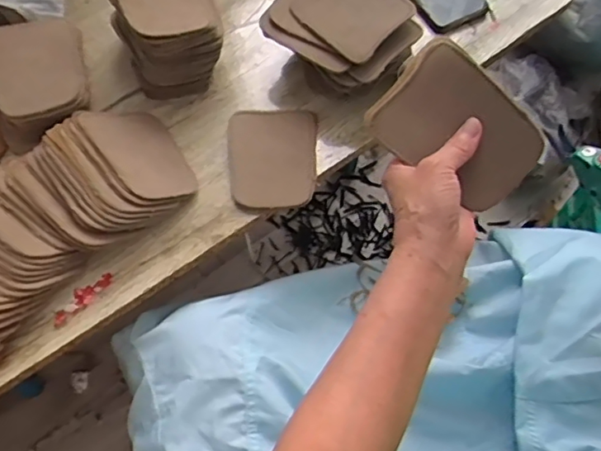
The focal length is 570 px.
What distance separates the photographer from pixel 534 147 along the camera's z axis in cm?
44.2

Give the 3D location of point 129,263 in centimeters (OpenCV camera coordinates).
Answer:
(-17.1, 3.7, 57.0)

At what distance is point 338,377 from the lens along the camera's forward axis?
0.366m

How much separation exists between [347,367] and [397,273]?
72mm

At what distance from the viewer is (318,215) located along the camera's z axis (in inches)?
46.57

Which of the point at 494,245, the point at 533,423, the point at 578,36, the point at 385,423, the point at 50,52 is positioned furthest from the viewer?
the point at 578,36

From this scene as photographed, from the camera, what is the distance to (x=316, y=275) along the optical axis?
2.316 feet

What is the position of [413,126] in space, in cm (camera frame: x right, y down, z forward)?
(8.8, -7.7, 44.6)

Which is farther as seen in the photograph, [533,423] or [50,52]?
[50,52]

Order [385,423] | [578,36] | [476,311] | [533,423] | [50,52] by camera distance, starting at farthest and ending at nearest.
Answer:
[578,36] > [476,311] > [50,52] > [533,423] > [385,423]

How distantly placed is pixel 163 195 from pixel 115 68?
21.8 cm

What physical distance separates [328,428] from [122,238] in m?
0.293

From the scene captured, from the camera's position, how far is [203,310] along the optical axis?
572 millimetres

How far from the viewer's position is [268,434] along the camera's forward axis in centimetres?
50.6

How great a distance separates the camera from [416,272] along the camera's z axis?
0.388m

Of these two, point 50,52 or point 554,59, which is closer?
point 50,52

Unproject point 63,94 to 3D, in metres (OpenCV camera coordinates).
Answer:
(-0.242, -0.134, 0.584)

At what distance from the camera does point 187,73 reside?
2.049ft

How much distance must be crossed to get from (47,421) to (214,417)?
65.9cm

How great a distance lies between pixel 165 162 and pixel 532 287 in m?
0.387

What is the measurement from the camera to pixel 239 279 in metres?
1.129

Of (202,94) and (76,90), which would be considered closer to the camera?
(76,90)

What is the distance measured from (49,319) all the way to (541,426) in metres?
0.468
